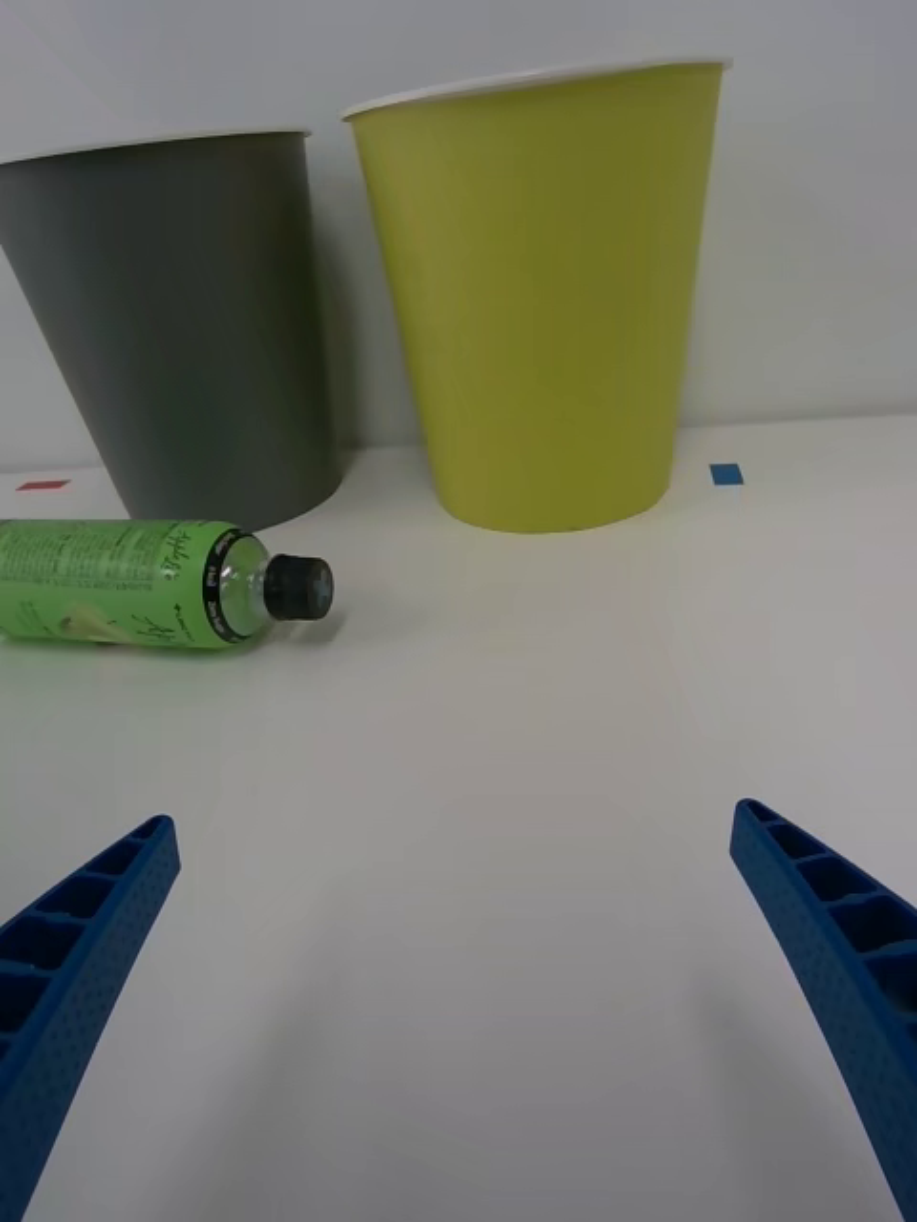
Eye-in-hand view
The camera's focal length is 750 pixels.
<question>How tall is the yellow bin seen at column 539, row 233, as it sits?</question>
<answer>about 0.224 metres</answer>
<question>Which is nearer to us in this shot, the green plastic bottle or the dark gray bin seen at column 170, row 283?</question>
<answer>the green plastic bottle</answer>
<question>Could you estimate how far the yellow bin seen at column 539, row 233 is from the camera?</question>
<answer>about 0.356 metres</answer>
